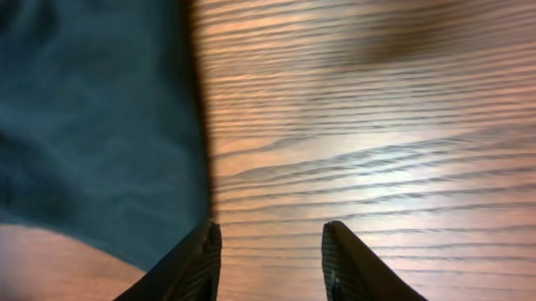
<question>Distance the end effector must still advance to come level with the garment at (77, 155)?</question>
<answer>0.100 m</answer>
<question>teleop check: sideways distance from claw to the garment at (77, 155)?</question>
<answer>left: 0.119 m</answer>
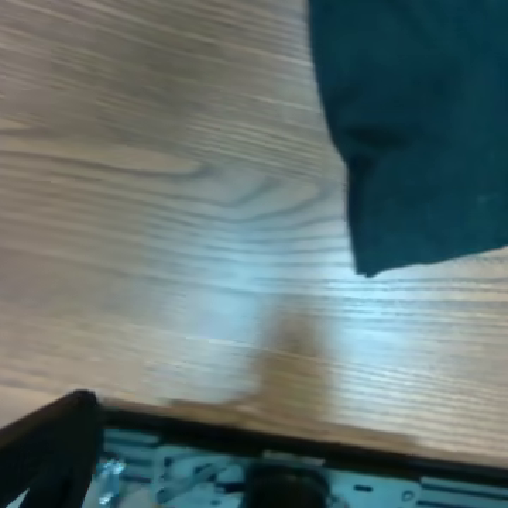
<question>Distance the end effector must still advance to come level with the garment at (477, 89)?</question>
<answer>0.183 m</answer>
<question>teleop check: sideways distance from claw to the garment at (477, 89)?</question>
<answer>right: 0.081 m</answer>
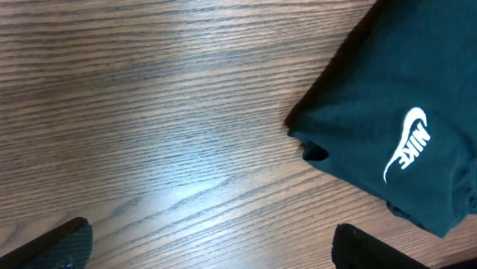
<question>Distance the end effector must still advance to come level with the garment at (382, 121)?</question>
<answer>0.100 m</answer>
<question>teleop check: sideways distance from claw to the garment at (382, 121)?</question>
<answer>right: 0.117 m</answer>
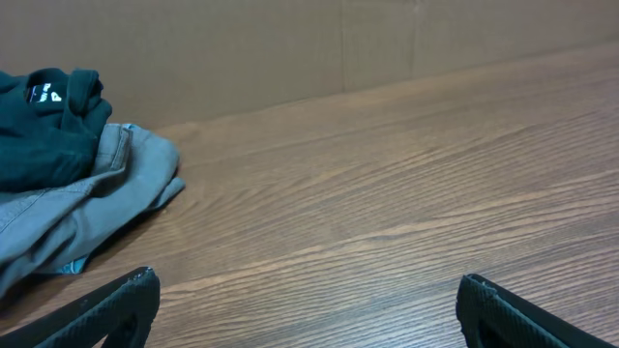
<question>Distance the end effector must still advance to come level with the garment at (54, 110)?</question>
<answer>0.250 m</answer>
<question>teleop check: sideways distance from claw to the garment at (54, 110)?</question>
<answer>left: 0.268 m</answer>
